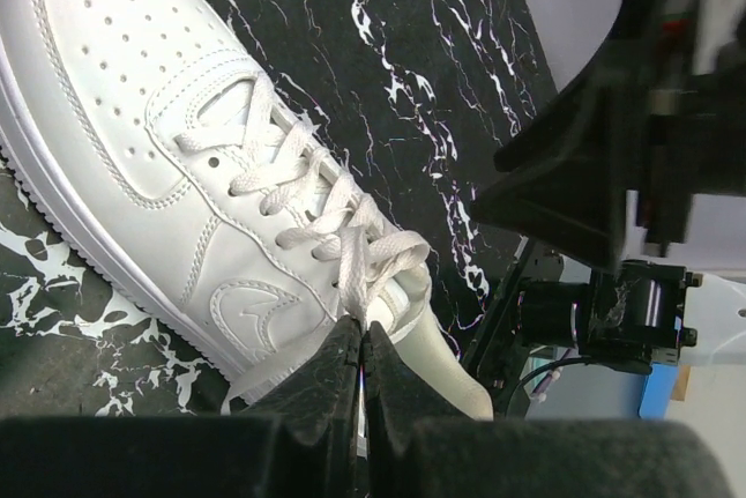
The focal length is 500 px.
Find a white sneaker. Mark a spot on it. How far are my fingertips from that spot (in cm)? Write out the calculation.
Where the fingertips would meet: pixel (359, 323), depth: about 14.9 cm
White sneaker: pixel (180, 177), depth: about 18.5 cm
Forward = object depth - fingertip depth = 18.5 - 14.9 = 3.6 cm
Right of the fingertips: about -6.7 cm
Down from the fingertips: about -5.0 cm
Distance = sqrt(forward^2 + right^2 + down^2) = sqrt(3.6^2 + (-6.7)^2 + (-5.0)^2) = 9.1 cm
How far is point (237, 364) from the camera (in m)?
0.223
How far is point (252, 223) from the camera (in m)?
0.190
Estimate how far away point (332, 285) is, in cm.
19.5
